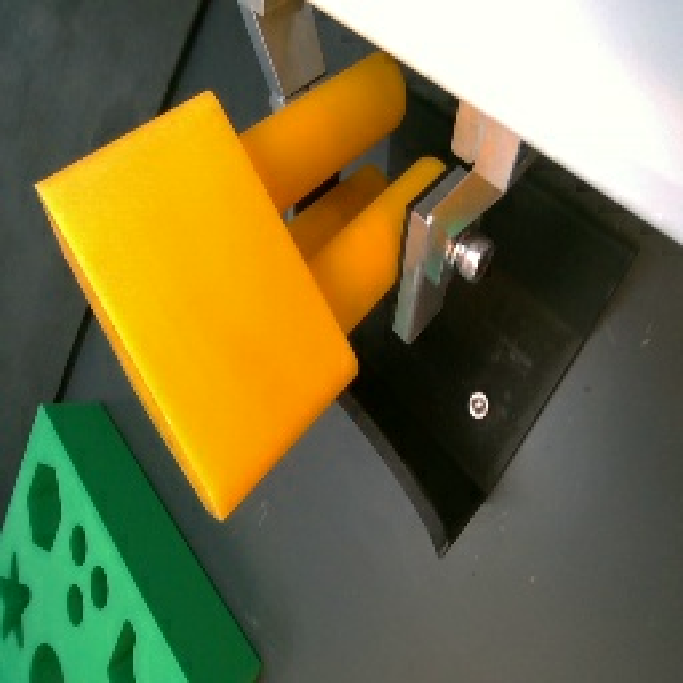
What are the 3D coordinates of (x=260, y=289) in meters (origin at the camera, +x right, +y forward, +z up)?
(-0.017, 0.098, 0.010)

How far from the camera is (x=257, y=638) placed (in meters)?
0.274

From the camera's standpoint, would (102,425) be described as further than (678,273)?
Yes

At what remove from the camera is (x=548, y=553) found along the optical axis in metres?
0.192

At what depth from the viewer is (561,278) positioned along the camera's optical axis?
0.179 meters

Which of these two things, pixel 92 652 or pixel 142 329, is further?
pixel 92 652

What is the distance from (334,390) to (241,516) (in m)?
0.210

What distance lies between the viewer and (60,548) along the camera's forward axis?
12.11 inches

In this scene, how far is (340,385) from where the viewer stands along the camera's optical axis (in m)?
0.104

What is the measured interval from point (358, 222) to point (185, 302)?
58 millimetres

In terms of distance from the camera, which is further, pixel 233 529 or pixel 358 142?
pixel 233 529

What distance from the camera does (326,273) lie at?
0.118 metres

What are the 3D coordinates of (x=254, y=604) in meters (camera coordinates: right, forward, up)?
(-0.052, 0.276, -0.130)

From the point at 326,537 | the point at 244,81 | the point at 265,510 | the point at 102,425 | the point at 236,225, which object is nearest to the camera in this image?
the point at 236,225

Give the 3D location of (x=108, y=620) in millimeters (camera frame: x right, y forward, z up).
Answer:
(-150, 275, -138)

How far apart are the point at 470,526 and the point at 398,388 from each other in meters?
0.064

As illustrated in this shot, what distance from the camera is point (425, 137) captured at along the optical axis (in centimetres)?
20.1

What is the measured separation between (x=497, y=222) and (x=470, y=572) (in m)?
0.130

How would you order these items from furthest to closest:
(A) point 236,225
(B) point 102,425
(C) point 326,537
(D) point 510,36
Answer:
(B) point 102,425 > (C) point 326,537 > (A) point 236,225 > (D) point 510,36

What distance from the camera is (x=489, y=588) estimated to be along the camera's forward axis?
20.4cm

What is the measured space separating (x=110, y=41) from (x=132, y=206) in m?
0.304

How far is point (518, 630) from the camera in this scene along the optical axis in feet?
0.646

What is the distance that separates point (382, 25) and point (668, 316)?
165mm
